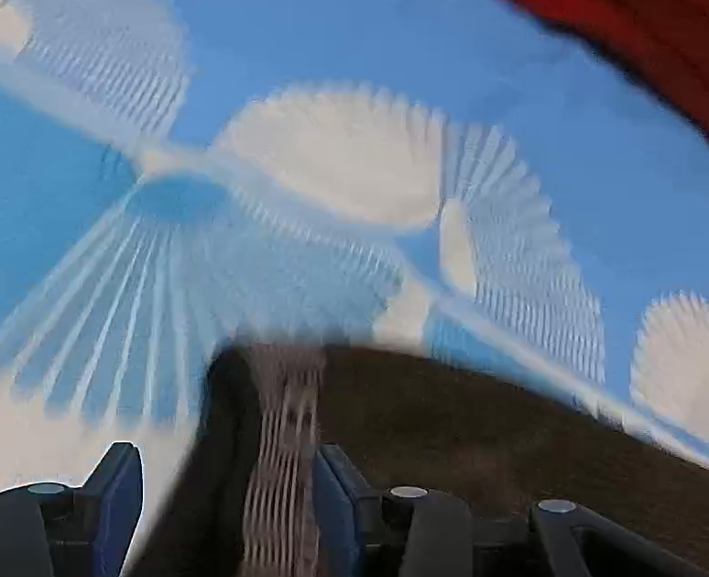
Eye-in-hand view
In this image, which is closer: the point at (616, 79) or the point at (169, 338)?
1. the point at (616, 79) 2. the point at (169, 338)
2
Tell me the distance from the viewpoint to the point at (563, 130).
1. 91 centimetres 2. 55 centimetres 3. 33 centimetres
2
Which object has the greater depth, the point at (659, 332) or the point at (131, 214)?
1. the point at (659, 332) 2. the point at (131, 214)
1
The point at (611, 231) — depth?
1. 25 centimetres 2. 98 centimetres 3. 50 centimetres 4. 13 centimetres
3
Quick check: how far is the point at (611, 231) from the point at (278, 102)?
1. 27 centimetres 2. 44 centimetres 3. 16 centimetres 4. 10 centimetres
1
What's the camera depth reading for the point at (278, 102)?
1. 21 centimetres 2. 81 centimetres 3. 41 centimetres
3
